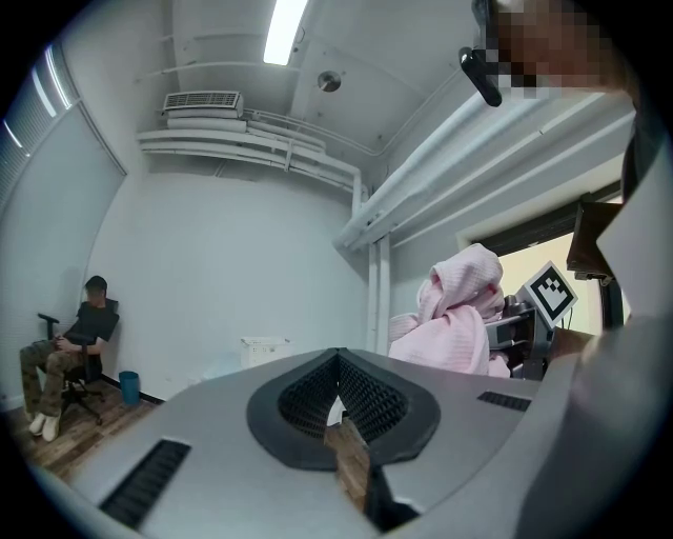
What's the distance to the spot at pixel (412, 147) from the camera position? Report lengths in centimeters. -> 133.0 centimeters.
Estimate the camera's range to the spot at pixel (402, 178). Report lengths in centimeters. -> 85.5 centimeters.
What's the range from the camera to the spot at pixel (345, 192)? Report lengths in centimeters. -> 211.0 centimeters.
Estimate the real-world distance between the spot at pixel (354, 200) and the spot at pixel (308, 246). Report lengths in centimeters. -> 69.3 centimeters.
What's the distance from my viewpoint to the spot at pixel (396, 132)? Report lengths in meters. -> 1.447 meters.
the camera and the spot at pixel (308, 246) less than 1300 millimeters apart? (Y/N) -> N.
